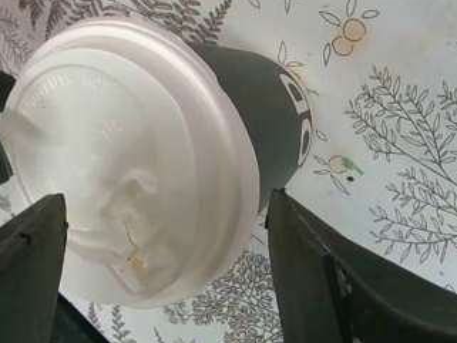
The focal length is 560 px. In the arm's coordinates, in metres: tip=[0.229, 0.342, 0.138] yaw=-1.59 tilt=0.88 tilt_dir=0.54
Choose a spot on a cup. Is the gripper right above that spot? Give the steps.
Cup: at (165, 138)
Where the gripper would land: (178, 203)
Error right in the picture ≈ -0.003 m
Error up in the picture ≈ 0.018 m
Picture right, in the arm's axes = (cos(yaw), sin(yaw)) = (cos(-1.59), sin(-1.59)) = (-0.019, -1.000)
Picture up, in the arm's axes = (-sin(yaw), cos(yaw)) = (1.000, -0.019)
Move = error right × picture right + error up × picture up = -0.003 × (-0.019, -1.000) + 0.018 × (1.000, -0.019) = (0.018, 0.003) m
Target = tip + move = (0.229, 0.342) + (0.018, 0.003) = (0.247, 0.345) m
Length of the move = √(0.018² + 0.003²) = 0.018 m
Lined up (within 0.02 m)? 0.018 < 0.02, so yes
